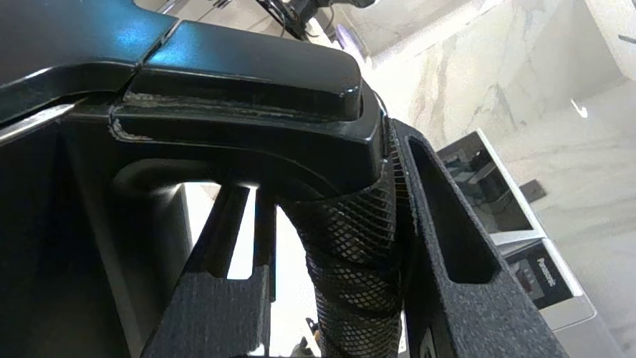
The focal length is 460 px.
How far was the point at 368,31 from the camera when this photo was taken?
6.205ft

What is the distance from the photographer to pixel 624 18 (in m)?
1.180

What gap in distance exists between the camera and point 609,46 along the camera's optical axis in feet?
4.376

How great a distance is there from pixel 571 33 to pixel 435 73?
1.268 feet

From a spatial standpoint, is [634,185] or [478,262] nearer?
[478,262]

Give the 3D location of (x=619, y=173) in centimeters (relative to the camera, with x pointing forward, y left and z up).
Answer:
(104.9, -65.8, 1.2)

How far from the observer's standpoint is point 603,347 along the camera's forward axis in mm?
441

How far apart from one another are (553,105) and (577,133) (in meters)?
0.189

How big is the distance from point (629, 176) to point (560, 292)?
738mm

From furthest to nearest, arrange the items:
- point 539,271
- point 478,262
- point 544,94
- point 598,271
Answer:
point 544,94 > point 598,271 > point 539,271 > point 478,262

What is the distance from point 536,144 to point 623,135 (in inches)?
8.70

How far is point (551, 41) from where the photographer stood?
1358 mm

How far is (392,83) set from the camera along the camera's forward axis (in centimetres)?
148.3

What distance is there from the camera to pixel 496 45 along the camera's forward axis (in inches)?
54.49

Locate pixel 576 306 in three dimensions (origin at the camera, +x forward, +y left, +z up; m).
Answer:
(0.432, -0.230, -0.113)

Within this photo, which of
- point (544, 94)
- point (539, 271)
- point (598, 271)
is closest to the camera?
point (539, 271)

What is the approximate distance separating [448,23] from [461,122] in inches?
13.13

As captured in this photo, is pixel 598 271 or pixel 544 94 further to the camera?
pixel 544 94

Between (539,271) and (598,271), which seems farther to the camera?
(598,271)

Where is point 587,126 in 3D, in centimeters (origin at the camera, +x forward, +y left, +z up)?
(125.9, -71.2, 14.0)

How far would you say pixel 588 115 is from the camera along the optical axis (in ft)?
4.259

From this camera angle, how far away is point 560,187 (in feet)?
3.701

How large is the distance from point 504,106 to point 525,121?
0.259 feet
